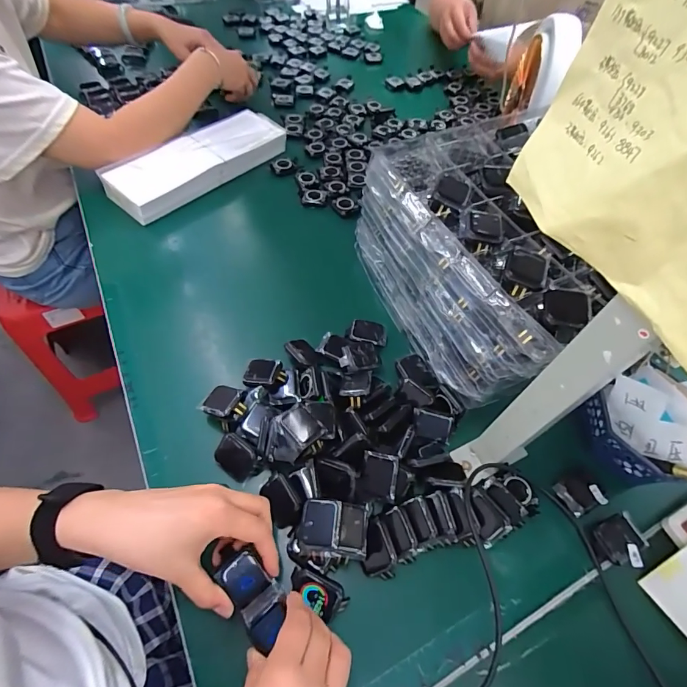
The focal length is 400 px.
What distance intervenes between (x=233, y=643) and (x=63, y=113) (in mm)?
713

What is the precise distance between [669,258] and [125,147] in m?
0.757

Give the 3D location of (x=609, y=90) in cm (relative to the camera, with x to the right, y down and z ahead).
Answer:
(12.7, -12.0, 19.1)

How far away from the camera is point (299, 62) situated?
0.955 m

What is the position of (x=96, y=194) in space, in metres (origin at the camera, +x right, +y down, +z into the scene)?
(-0.409, -0.247, 0.664)

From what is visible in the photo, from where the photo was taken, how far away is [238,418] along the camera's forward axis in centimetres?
43.2

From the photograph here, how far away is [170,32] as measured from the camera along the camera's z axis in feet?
2.605

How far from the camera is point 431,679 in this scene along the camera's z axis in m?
0.332

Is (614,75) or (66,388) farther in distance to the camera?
(66,388)

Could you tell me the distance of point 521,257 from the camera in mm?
366

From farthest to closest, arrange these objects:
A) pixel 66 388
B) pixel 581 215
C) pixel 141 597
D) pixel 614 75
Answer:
1. pixel 66 388
2. pixel 141 597
3. pixel 581 215
4. pixel 614 75

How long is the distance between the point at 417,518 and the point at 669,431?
257mm

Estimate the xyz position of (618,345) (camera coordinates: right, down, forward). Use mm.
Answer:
(163, 1, 236)

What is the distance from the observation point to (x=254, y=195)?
2.266 feet

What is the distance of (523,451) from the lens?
1.453 feet

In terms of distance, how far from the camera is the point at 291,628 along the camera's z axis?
10.80 inches

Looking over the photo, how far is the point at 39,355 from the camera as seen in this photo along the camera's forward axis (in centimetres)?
101.4

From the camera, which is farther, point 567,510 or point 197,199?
point 197,199

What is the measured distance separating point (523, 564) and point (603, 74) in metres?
0.396

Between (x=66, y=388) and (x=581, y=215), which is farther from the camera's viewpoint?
(x=66, y=388)

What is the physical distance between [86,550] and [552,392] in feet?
1.185

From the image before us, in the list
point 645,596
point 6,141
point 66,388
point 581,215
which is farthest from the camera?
point 66,388

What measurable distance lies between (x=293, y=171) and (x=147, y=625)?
2.237ft
